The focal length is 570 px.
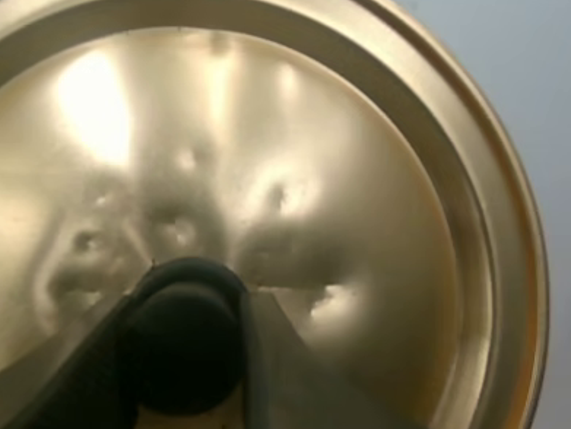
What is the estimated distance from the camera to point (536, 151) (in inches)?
18.51

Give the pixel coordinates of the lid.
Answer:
[218,117]

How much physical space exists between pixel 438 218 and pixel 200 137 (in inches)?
2.88

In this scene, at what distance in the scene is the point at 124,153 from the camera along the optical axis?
15.9 centimetres

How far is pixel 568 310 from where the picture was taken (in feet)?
1.712

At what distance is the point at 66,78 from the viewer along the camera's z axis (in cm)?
15.8

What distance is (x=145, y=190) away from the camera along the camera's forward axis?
15.9cm

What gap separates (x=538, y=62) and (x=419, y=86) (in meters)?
0.339

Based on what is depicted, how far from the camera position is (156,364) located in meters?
0.116

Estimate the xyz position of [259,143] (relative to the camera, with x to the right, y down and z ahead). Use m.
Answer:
(-0.008, -0.021, 0.164)

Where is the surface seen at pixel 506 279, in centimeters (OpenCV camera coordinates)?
(6.1, 1.8, 16.2)

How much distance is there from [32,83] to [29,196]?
3.2 cm

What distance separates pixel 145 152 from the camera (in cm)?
15.9

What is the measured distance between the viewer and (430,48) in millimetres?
161

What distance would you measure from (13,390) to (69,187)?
3.40 inches
